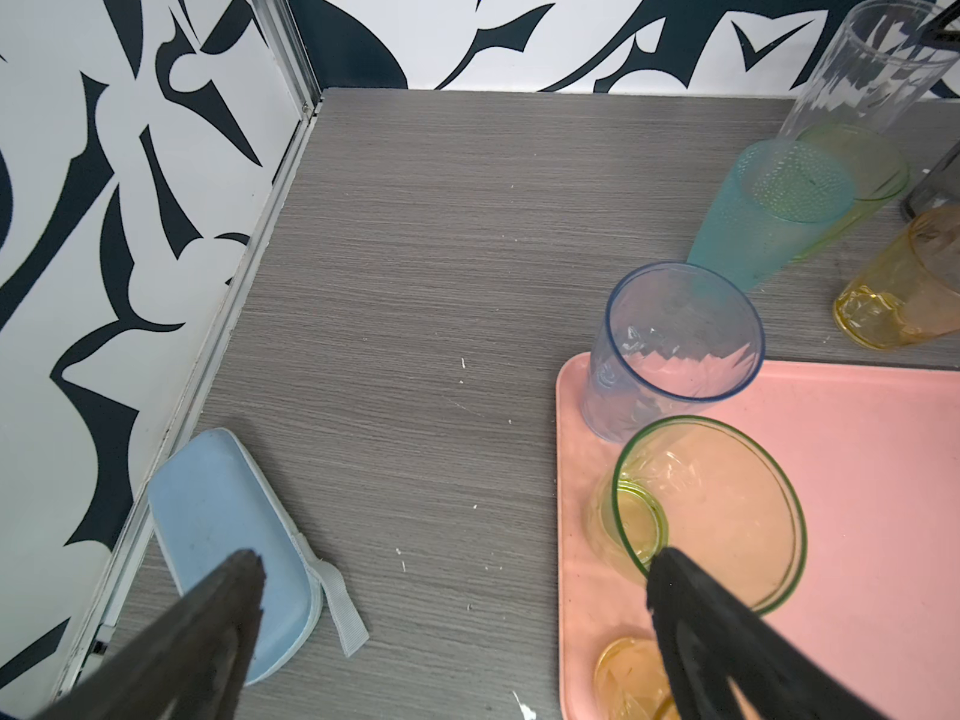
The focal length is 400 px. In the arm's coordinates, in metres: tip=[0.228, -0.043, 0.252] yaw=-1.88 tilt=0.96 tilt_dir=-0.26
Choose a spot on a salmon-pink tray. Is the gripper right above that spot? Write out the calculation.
Salmon-pink tray: at (891, 443)
Going straight down, the gripper lands at: (474, 576)
Gap right in the picture ≈ 0.338 m
Gap up in the picture ≈ 0.084 m
Picture right, in the arm's axes = (cos(yaw), sin(yaw)) = (cos(-1.88), sin(-1.88)) = (-0.304, -0.953)
Picture up, in the arm's axes = (-sin(yaw), cos(yaw)) = (0.953, -0.304)
Move = gap right · picture right + gap up · picture up = 0.338 · (-0.304, -0.953) + 0.084 · (0.953, -0.304) = (-0.023, -0.348) m
Goal = tip + move = (0.228, -0.043) + (-0.023, -0.348) = (0.205, -0.391) m
Length of the move = √((-0.023)² + (-0.348)²) = 0.349 m
Lined up (within 0.02 m)? 0.349 ≥ 0.02, so no
